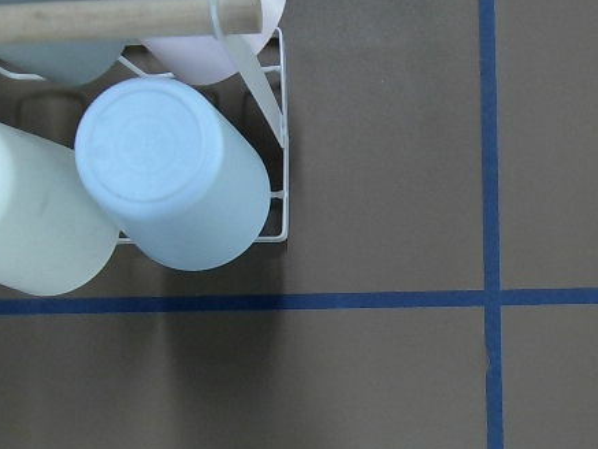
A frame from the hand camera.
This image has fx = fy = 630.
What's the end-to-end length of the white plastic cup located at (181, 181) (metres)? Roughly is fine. 0.09 metres
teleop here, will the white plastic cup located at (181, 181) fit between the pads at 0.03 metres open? no
